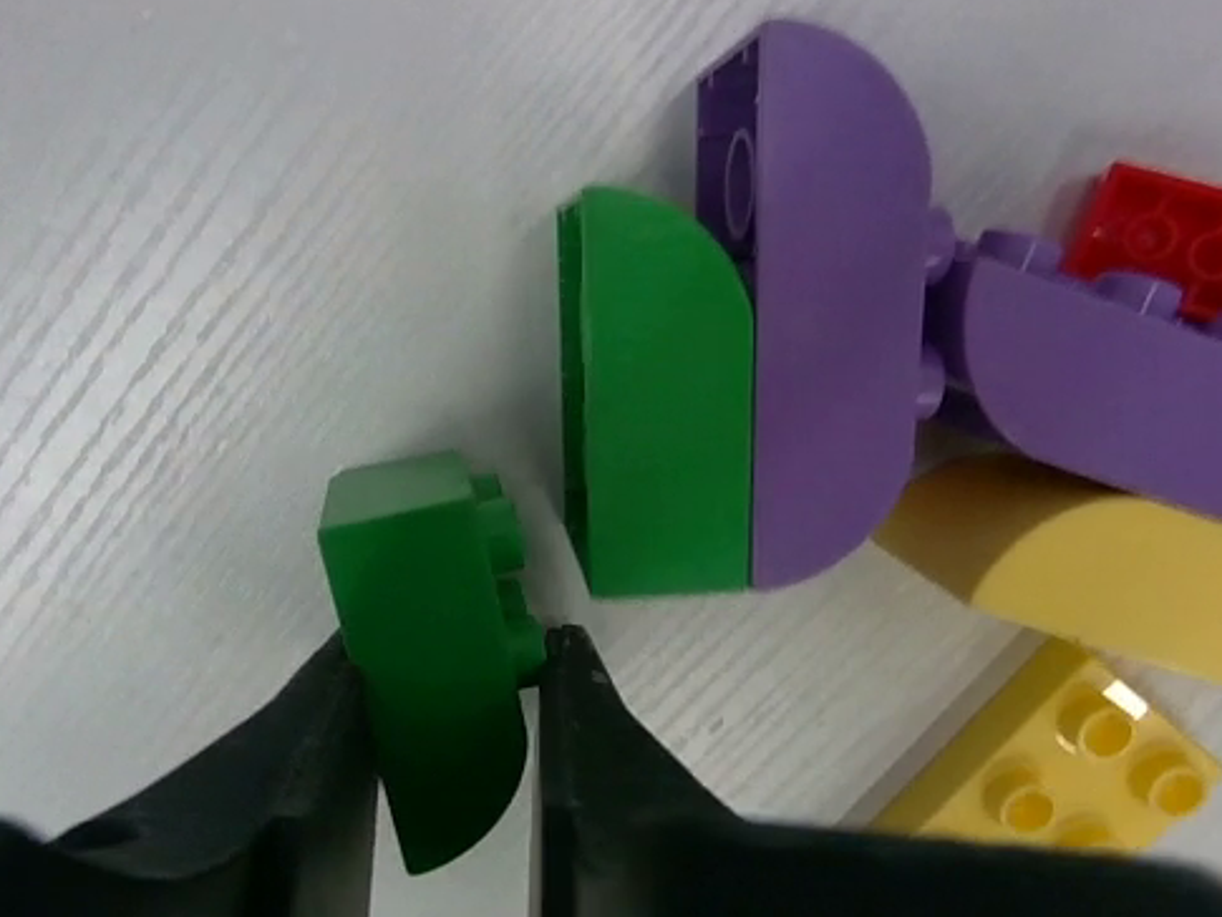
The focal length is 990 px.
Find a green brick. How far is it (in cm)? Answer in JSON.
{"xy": [422, 542], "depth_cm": 11.8}
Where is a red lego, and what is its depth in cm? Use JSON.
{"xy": [1200, 235], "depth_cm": 12.5}
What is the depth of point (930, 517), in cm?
13.3
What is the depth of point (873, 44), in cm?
12.8
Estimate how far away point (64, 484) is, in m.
0.143
